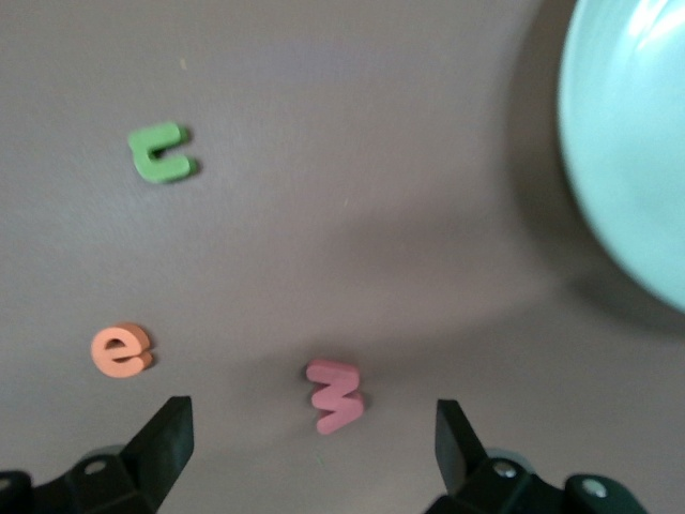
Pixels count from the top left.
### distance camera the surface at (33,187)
about 19.3cm

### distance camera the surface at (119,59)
about 18.4cm

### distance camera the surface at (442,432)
about 13.7cm

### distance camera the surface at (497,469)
about 10.4cm

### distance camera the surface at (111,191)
about 19.3cm

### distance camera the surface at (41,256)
about 19.8cm

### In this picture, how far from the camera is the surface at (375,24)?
about 17.9cm

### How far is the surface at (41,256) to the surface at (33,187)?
about 3.3cm

